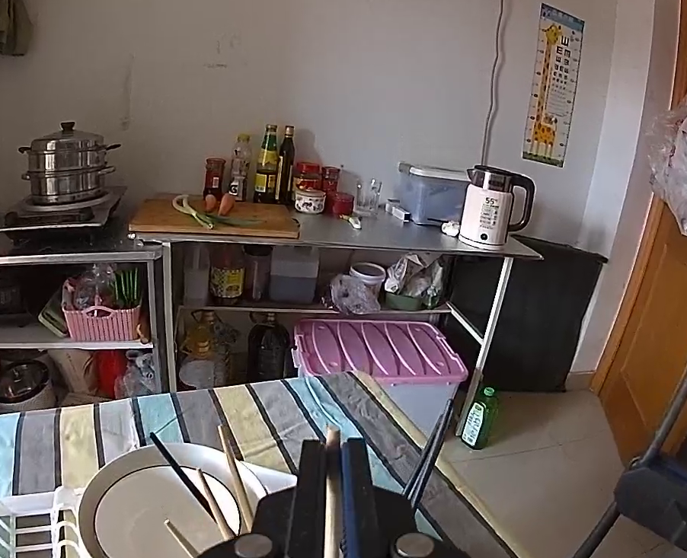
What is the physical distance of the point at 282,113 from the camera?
1498 mm

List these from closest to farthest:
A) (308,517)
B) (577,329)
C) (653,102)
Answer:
(308,517), (653,102), (577,329)

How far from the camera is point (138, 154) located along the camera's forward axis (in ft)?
4.660

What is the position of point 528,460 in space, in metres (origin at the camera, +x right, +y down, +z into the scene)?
(0.688, 0.653, 1.538)

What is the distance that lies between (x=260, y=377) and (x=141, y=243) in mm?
722

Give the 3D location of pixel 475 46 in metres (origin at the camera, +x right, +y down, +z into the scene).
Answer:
(0.495, -0.884, 1.565)

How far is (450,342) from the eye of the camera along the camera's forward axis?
1.694 metres

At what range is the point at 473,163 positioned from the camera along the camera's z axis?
1731 millimetres

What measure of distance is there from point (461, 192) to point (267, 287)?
2.372 feet

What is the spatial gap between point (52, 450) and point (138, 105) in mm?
1261

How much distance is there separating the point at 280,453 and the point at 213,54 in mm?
1331

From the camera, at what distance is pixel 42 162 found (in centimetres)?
106.1

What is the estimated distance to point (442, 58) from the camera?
155.6 cm

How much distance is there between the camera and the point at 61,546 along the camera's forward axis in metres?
0.308

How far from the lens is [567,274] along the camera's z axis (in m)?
1.797

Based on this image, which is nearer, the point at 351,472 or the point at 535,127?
the point at 351,472

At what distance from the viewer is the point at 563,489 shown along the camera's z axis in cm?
140.1

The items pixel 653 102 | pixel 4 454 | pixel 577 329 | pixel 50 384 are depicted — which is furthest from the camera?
pixel 577 329

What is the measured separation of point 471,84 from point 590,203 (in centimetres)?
79.9

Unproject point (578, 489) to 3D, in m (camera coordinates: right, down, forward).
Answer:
(0.850, 0.726, 1.397)

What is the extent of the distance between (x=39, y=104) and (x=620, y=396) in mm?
2544

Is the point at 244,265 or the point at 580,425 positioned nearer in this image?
the point at 244,265
